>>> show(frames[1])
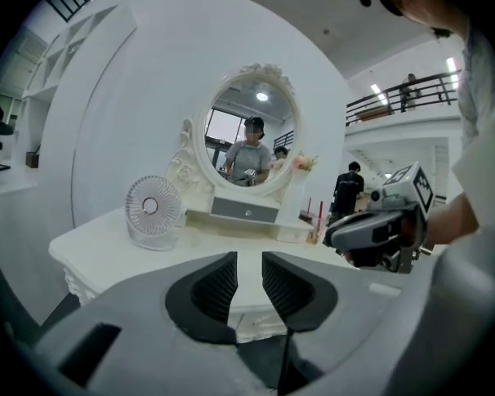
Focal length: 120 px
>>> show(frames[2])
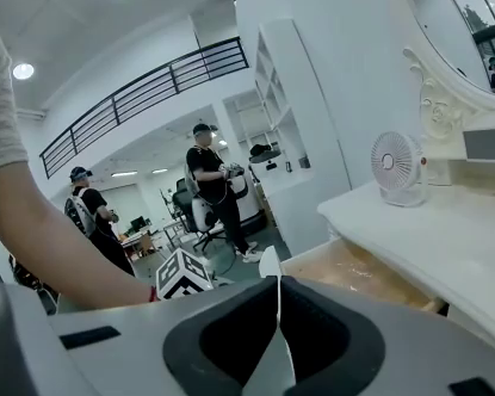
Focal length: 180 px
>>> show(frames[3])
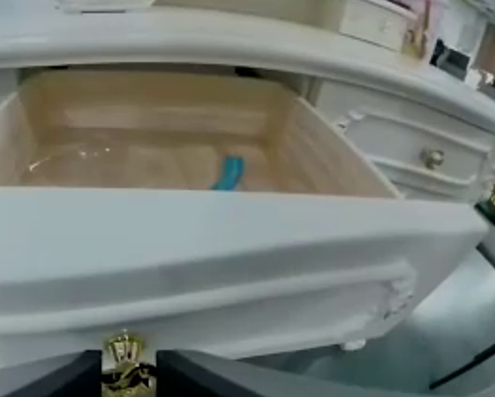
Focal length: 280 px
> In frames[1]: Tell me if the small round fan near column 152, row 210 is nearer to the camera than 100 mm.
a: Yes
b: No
b
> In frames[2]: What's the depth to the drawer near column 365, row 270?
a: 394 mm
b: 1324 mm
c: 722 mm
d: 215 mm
a
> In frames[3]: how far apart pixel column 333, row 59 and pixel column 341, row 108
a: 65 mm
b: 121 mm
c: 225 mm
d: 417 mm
a
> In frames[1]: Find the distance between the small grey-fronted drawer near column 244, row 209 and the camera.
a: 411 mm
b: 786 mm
a
